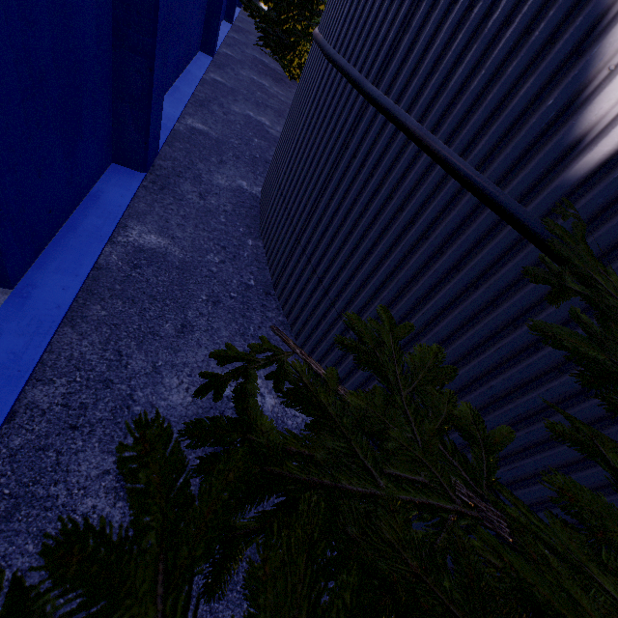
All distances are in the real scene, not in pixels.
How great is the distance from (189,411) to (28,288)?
82.6 inches

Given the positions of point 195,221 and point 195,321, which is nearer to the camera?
point 195,321

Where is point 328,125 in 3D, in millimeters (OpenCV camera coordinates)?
(237, -2203, 3701)

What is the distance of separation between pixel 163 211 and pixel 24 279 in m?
2.19

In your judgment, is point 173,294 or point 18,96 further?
point 173,294

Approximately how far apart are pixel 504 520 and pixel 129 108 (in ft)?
20.2

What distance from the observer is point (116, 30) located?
394cm

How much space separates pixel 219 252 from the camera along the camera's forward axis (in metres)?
4.84

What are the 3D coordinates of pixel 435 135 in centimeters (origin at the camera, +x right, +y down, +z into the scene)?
(100, -137, 244)

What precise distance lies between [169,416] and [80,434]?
692mm

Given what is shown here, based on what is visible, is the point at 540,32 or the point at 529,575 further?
the point at 540,32

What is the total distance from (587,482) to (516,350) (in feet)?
3.11

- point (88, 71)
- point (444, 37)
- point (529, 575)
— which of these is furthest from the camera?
point (88, 71)

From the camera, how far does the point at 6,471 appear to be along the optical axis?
2275 mm

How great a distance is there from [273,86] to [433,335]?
1464 centimetres

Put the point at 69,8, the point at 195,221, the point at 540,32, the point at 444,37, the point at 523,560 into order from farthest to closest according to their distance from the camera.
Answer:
the point at 195,221 > the point at 69,8 > the point at 444,37 > the point at 540,32 > the point at 523,560

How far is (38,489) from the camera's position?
2287mm

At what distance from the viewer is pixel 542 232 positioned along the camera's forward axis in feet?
6.33

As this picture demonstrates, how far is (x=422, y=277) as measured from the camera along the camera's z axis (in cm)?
262

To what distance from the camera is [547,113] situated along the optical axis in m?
1.85

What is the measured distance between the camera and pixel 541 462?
2199mm

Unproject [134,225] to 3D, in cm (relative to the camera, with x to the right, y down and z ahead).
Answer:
(-251, -120, 445)

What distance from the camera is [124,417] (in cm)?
282
